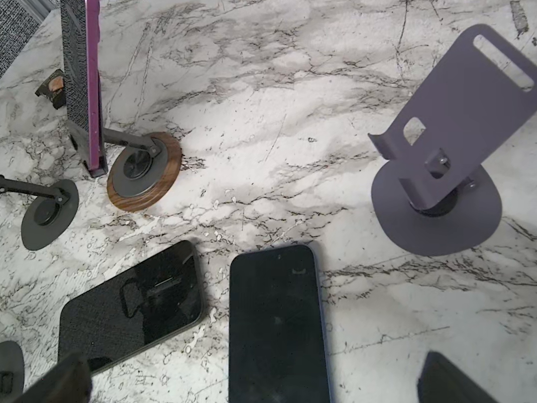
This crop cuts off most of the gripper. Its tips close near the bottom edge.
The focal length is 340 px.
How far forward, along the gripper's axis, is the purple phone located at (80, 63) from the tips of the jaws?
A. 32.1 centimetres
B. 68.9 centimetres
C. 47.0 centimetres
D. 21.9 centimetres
D. 21.9 centimetres

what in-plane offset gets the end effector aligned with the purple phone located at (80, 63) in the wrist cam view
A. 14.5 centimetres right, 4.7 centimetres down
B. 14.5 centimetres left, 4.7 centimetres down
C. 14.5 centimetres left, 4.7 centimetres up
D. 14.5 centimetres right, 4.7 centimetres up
C. 14.5 centimetres left, 4.7 centimetres up

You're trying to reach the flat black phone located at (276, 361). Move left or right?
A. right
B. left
A. right

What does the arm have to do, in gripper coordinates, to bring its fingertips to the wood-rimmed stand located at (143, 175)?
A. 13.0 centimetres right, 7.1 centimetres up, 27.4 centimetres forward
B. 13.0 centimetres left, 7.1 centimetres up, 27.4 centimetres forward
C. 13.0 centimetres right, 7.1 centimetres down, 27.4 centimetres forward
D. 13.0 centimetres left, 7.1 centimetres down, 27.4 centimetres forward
D. 13.0 centimetres left, 7.1 centimetres down, 27.4 centimetres forward

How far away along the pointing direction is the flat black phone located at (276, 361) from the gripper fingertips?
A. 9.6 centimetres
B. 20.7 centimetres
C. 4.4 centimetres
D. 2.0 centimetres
A. 9.6 centimetres

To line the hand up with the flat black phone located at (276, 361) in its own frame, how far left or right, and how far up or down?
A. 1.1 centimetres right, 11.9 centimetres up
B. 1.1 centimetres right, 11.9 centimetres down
B. 1.1 centimetres right, 11.9 centimetres down

